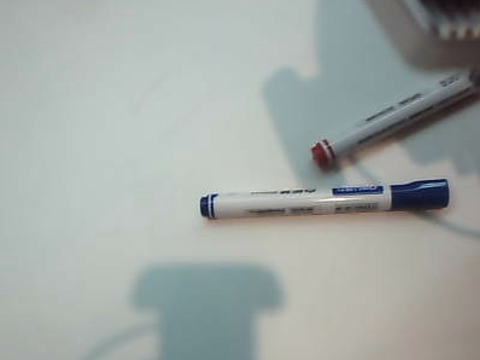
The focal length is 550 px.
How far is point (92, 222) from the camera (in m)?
0.369
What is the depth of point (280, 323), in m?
0.333
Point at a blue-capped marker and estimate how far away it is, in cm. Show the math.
Location: (417, 196)
Endpoints: (200, 209), (449, 193)
Size in pixels = √((449 − 200)² + (209 − 193)²) = 250 px
Actual size ≈ 14.4 cm
Distance = focal length × actual size / size in pixels = 550 × 14.4 / 250 = 31.7 cm
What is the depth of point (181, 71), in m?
0.374
